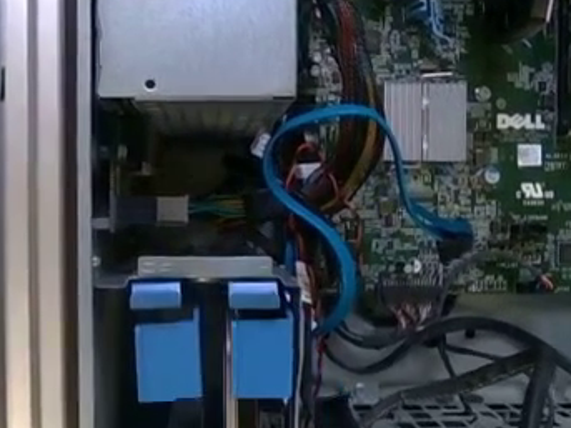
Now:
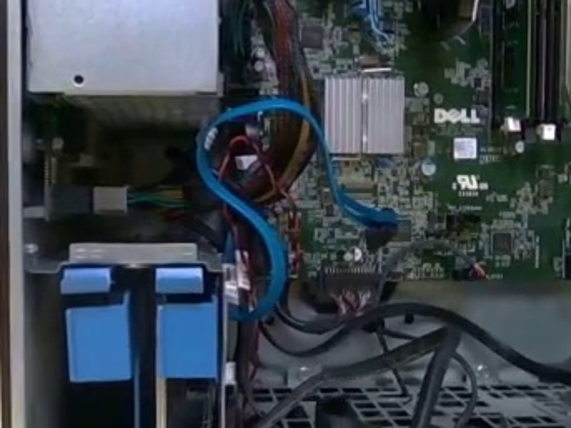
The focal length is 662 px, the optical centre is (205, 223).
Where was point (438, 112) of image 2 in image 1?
[501, 117]
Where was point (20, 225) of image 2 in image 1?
[90, 238]
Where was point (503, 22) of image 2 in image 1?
[570, 23]
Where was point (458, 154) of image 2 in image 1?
[522, 161]
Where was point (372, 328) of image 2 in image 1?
[433, 343]
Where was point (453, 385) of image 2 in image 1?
[518, 403]
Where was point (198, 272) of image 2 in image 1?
[274, 286]
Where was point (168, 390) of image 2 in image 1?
[241, 411]
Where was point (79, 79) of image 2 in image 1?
[150, 83]
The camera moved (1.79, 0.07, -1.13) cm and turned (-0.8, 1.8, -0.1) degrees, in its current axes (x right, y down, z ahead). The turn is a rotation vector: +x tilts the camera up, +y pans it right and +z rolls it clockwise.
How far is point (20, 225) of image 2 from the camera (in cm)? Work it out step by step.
In image 1: (90, 238)
Lens distortion: small
With the camera's turn undone = (90, 238) rotated by (0.8, -1.8, 0.1) degrees = (68, 229)
Disparity in x = 68 - 20 = 48 px
Pixels from centre = 68 - 205 = -137 px
Depth = (focal length * move right - pixels from centre * move ahead) / disparity = (662 * 1.79 - (-137) * (-1.13)) / 48 = (1184.98 - 154.81) / 48 = 1030.17 / 48 = 21.5 cm
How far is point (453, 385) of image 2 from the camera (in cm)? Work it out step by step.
In image 1: (518, 403)
Lens distortion: small
With the camera's turn undone = (518, 403) rotated by (0.8, -1.8, 0.1) degrees = (492, 391)
Disparity in x = 492 - 453 = 39 px
Pixels from centre = 492 - 205 = 287 px
Depth = (focal length * move right - pixels from centre * move ahead) / disparity = (662 * 1.79 - 287 * (-1.13)) / 39 = (1184.98 - (-324.31)) / 39 = 1509.29 / 39 = 38.7 cm
